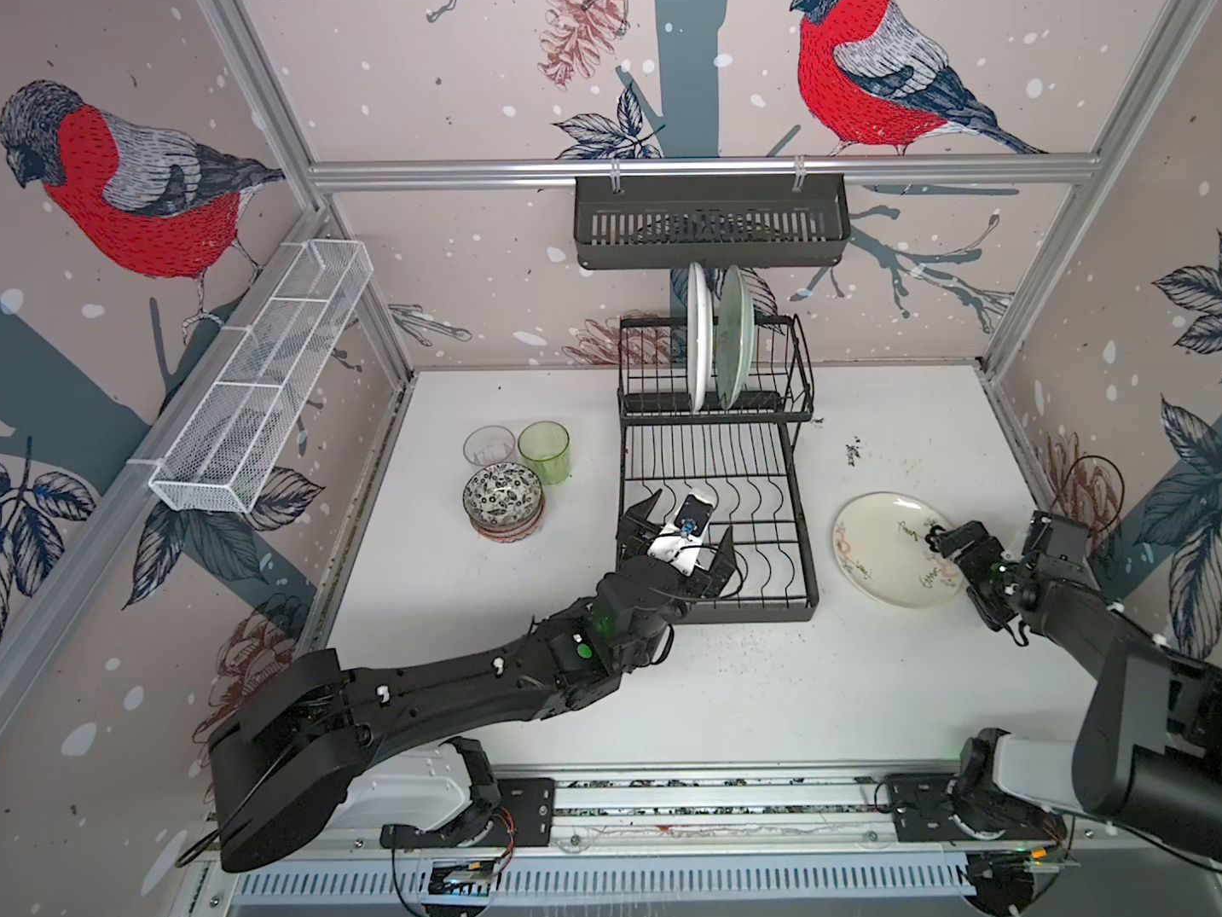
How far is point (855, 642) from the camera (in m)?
0.886
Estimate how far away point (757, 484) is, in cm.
103.1
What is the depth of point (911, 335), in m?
1.226
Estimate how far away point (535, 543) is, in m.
0.979
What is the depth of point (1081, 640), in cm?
57.1
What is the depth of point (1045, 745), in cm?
58.2
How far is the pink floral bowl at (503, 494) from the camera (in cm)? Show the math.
Actual size: about 10.3 cm
Edges: (503, 461), (503, 527)
Apparent size = 527 - 461 = 66 px
Focal length: about 620 px
Distance from the camera = focal length * actual size / apparent size = 620 * 10.3 / 66 = 96.8 cm
